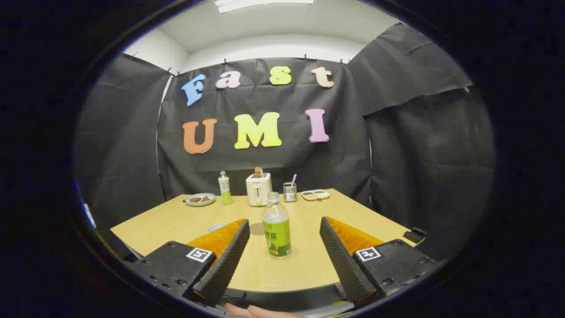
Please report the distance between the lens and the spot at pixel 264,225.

10.8 inches

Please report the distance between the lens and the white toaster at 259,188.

27.1 inches

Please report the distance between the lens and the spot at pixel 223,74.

37.9 inches

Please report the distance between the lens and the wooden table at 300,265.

9.7 inches

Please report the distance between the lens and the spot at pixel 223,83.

38.2 inches

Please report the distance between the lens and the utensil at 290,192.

30.3 inches

